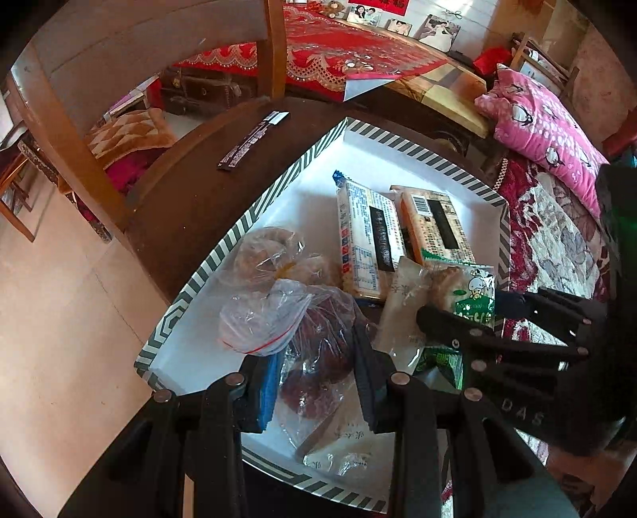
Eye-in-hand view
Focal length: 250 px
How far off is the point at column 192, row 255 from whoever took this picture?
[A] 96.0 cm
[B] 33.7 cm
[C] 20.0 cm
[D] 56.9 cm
C

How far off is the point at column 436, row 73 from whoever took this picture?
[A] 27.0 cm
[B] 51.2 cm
B

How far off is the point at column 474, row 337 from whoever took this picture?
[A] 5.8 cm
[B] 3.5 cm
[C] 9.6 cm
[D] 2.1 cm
C

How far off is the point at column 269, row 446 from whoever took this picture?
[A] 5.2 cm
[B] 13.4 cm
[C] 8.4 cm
B

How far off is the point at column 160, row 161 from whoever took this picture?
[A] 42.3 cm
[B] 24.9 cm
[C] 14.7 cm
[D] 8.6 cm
B

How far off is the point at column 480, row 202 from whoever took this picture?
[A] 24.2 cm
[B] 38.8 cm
A

